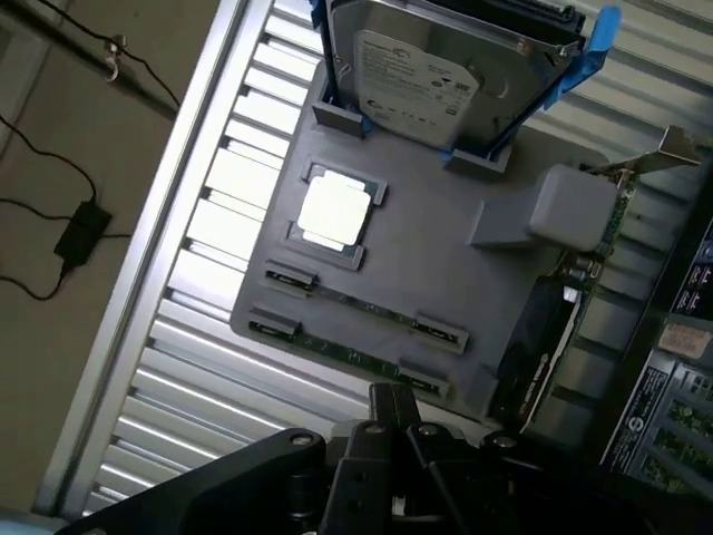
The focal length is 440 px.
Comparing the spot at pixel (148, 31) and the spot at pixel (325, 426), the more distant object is the spot at pixel (148, 31).
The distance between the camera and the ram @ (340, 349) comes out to 12in.
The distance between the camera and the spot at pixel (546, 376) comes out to 9in.
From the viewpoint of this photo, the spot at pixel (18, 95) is 47in away.
